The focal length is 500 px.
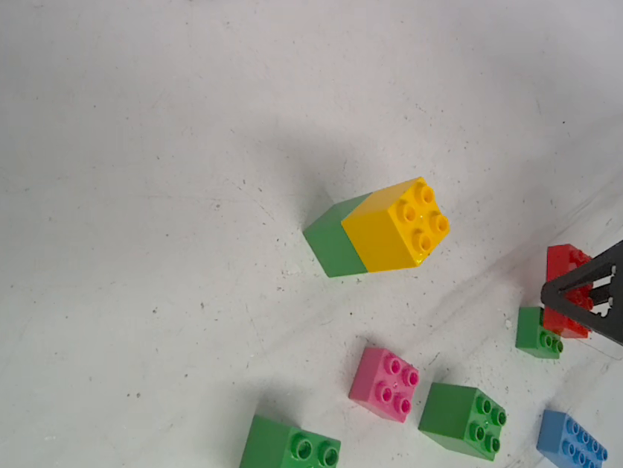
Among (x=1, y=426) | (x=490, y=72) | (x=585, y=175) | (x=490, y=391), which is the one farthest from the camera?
(x=585, y=175)

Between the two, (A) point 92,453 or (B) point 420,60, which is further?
(B) point 420,60

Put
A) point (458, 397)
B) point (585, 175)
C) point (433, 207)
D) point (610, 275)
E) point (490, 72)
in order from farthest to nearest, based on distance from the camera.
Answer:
point (585, 175) → point (490, 72) → point (610, 275) → point (458, 397) → point (433, 207)

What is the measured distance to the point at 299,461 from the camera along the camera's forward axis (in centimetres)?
23.7

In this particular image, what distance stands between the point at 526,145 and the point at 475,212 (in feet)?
0.33

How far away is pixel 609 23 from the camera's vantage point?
1.908 ft

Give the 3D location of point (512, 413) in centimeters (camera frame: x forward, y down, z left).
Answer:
(39.2, 13.0, -15.7)

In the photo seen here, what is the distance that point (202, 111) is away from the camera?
27.3 centimetres

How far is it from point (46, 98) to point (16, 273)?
0.246 feet

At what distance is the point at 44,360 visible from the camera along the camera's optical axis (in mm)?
217

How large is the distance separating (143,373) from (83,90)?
129mm

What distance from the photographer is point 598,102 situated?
54.1 cm

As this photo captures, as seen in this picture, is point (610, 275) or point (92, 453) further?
point (610, 275)

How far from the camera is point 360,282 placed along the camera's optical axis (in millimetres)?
322

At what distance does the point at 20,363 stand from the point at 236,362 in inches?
3.92

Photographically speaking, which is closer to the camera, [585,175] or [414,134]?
[414,134]

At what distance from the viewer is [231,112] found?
0.28 metres

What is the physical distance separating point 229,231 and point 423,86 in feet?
0.65

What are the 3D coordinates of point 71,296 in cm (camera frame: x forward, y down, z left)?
(22.6, 2.6, 10.6)

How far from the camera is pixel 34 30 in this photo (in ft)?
0.75

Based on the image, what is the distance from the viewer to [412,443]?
1.082ft

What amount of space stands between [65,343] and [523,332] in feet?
1.10

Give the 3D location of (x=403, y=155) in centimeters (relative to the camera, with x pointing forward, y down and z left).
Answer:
(35.8, -5.3, -6.7)
